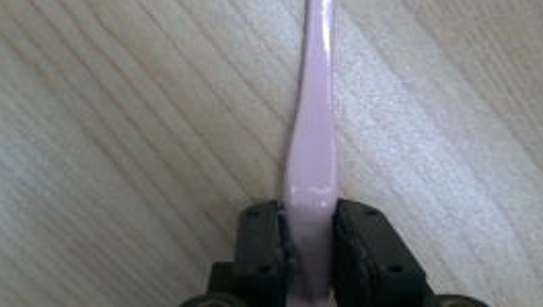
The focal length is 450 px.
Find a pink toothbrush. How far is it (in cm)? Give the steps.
Pixel: (311, 159)
Endpoints: (282, 211), (333, 213)
Apparent size = sqrt((333 - 282)**2 + (213 - 211)**2) = 51 px
Real size ~ 1.0 cm
Distance from the camera = focal length * real size / apparent size = 450 * 1.0 / 51 = 8.8 cm
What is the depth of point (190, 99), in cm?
10.7
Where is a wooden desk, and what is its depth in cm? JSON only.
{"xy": [40, 120], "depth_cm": 10.7}
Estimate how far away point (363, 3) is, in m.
0.104
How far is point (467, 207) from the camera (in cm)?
11.2
